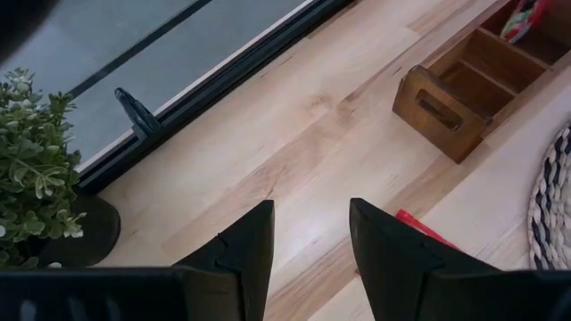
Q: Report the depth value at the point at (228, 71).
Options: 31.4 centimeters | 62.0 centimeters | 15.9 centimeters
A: 31.4 centimeters
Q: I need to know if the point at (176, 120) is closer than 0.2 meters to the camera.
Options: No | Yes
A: No
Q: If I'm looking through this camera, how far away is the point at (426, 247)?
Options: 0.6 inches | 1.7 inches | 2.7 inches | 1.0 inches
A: 2.7 inches
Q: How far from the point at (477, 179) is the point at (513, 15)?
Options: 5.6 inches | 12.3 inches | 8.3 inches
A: 5.6 inches
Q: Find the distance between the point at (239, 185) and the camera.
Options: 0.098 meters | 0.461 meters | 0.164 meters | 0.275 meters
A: 0.275 meters
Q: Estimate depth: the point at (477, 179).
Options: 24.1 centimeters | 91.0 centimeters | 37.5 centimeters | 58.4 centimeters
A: 24.1 centimeters
